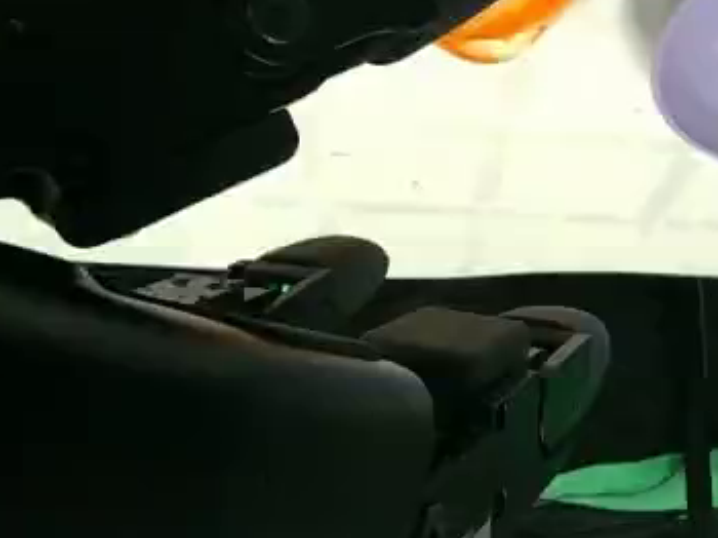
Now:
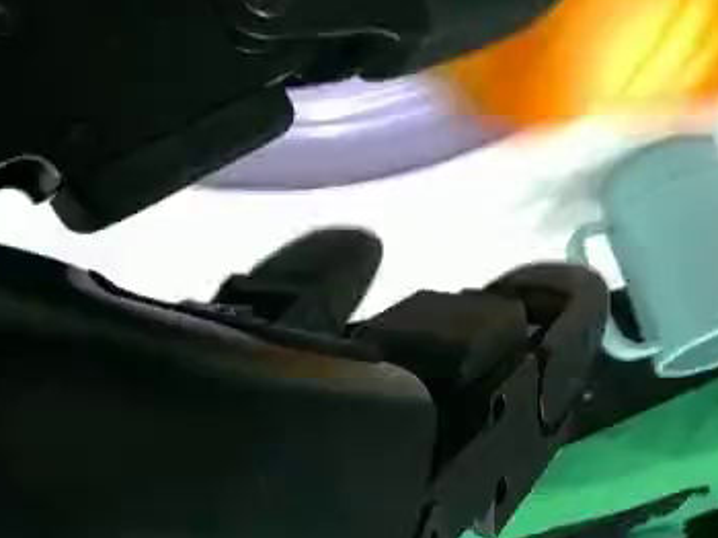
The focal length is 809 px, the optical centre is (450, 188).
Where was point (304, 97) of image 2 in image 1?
out of view
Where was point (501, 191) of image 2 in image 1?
out of view
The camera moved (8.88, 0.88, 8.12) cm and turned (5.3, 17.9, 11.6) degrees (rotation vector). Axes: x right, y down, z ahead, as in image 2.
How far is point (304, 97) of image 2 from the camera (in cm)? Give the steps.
Match in image 1: out of view, so can't triangulate
Depth by eye ≈ 27.2 cm
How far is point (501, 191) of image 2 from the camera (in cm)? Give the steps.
Match in image 1: out of view, so can't triangulate
Depth by eye ≈ 38.8 cm
